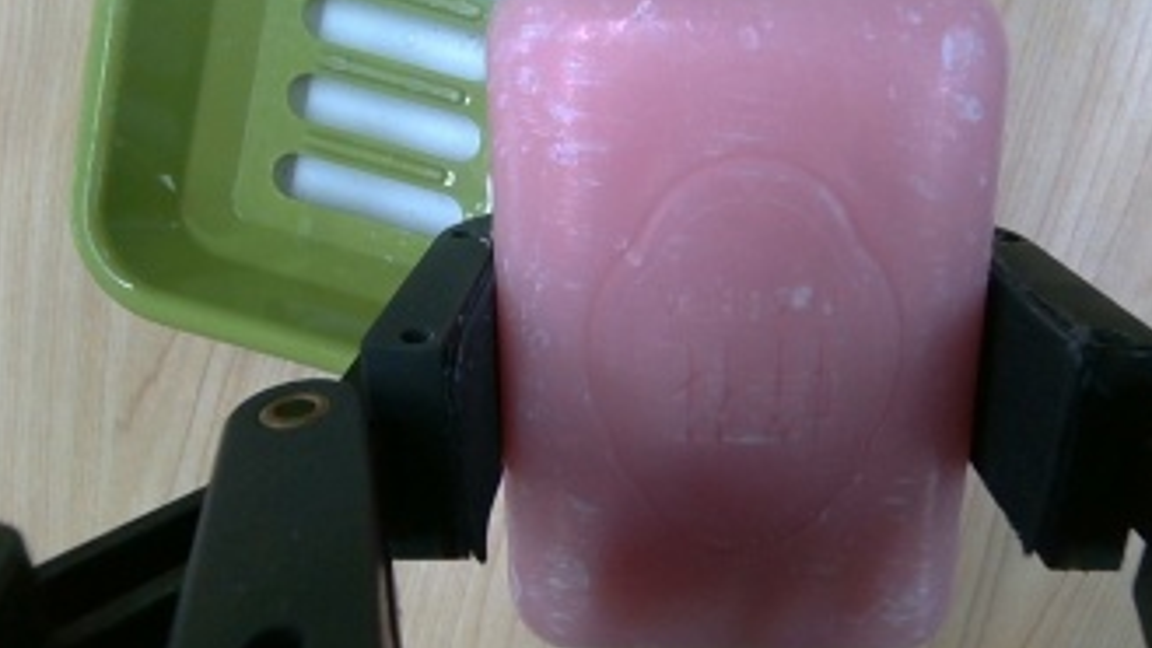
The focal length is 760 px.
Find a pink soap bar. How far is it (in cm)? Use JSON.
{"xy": [747, 117], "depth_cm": 6.3}
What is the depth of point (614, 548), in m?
0.070
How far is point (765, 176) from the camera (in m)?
0.063
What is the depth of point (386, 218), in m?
0.160
